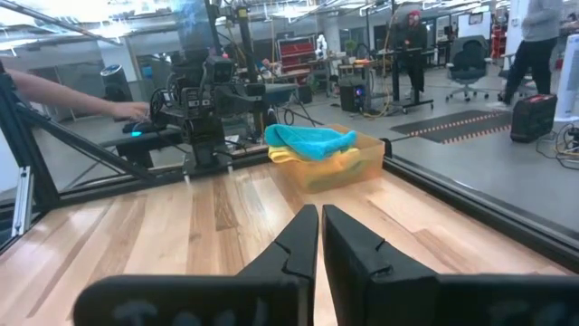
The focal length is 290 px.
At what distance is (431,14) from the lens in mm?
4381

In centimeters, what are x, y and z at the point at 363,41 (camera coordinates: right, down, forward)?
(112.3, -191.7, 452.8)

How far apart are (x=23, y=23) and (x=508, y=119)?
6192mm

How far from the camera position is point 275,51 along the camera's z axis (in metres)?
4.367

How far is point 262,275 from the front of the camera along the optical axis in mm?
58

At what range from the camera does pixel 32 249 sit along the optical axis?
1.650 feet

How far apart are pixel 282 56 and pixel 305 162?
4205 millimetres

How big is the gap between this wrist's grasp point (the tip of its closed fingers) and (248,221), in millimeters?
402

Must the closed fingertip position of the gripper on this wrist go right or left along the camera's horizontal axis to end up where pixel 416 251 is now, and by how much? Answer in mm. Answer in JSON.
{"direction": "right", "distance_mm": 147}

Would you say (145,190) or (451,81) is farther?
(451,81)

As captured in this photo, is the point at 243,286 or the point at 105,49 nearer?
the point at 243,286

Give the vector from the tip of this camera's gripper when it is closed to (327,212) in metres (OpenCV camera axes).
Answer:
(0.002, -0.003, -0.013)

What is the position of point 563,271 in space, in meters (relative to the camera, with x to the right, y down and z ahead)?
(0.286, 0.111, 0.305)

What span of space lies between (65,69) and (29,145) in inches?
165.17

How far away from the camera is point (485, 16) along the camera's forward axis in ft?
14.282

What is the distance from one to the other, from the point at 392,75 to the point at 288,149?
4.561 metres

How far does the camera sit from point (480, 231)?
386 millimetres

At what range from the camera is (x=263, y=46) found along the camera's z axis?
14.123 feet

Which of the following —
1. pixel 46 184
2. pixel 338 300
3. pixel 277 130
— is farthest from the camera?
pixel 46 184

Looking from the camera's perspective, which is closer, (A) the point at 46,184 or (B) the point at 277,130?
(B) the point at 277,130

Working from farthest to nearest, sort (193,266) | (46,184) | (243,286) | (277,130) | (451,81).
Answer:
(451,81) → (46,184) → (277,130) → (193,266) → (243,286)

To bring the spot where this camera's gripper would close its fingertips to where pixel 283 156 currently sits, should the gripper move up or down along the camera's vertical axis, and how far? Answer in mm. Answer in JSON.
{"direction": "up", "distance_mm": 35}

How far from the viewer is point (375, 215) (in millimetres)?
457

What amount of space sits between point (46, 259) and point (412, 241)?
0.559m

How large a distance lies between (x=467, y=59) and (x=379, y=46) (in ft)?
4.551

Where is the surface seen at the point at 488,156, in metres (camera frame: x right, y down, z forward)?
(1.856, -0.084, 2.737)

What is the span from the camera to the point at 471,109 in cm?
440.1
